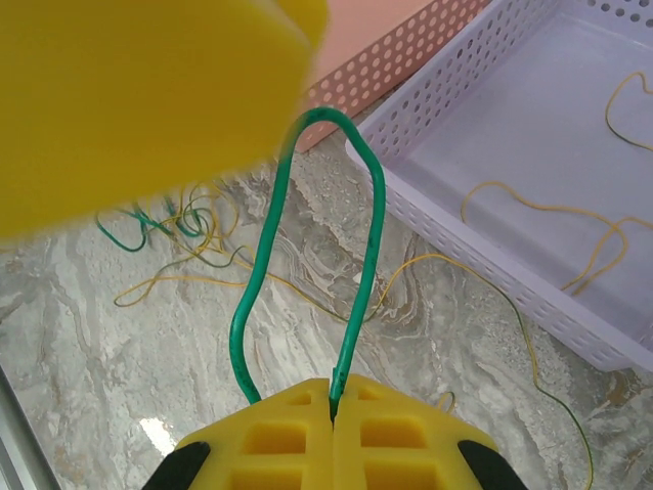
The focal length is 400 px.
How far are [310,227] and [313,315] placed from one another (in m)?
0.09

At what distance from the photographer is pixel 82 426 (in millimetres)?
334

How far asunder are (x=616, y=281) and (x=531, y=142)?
145 mm

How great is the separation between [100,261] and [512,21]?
46.7cm

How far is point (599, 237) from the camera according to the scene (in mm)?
324

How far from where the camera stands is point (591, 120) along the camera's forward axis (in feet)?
1.22

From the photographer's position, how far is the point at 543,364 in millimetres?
294

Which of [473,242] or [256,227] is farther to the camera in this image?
[256,227]

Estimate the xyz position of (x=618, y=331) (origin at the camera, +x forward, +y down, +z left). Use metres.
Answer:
(0.221, 0.049, -0.164)

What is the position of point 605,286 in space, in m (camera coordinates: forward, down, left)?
(0.308, 0.033, -0.217)

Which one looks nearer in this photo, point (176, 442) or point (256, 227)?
point (176, 442)

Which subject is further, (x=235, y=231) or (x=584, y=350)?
(x=235, y=231)

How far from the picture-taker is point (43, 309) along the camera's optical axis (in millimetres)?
390

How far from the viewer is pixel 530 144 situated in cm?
37.2

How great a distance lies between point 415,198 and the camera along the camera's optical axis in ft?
0.92

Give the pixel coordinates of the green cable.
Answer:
(369, 250)

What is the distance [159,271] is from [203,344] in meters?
0.09

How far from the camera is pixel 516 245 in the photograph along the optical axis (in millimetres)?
334
